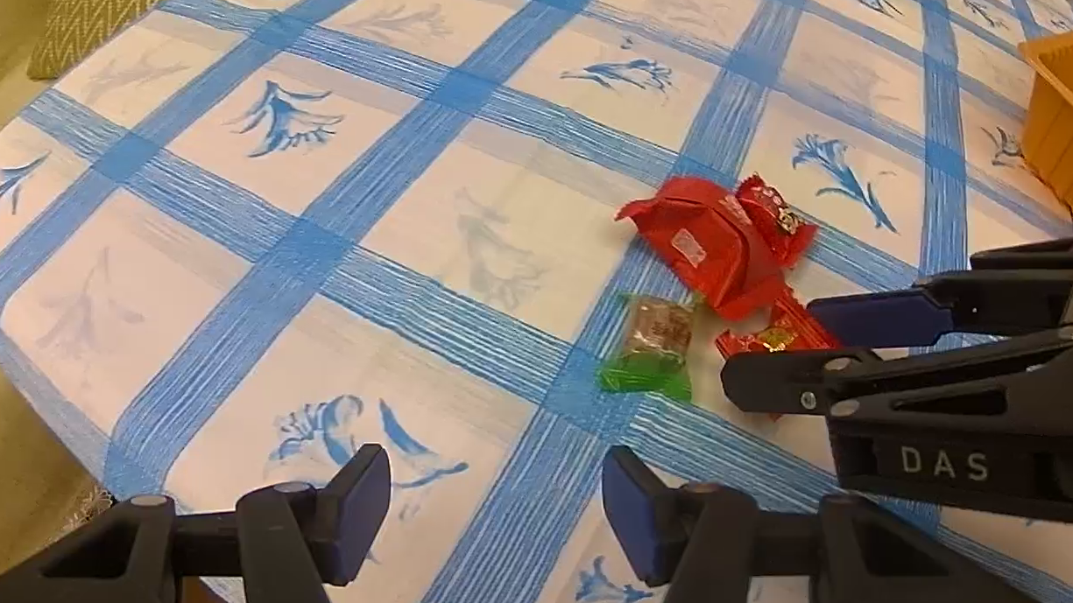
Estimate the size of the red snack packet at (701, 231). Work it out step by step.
Physical span ≈ 5.7 cm
Edge pixels: (659, 190), (772, 301)
Span in pixels = √((772 − 659)² + (301 − 190)²) = 158 px
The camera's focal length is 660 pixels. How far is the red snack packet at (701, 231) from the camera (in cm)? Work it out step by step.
Distance from the camera = focal length × physical span ÷ span in pixels = 660 × 5.7 ÷ 158 = 23.8 cm
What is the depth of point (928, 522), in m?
0.180
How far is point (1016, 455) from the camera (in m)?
0.094
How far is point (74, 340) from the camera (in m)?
0.210
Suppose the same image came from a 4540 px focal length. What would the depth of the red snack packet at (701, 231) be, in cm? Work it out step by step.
Distance from the camera = focal length × physical span ÷ span in pixels = 4540 × 5.7 ÷ 158 = 163.8 cm
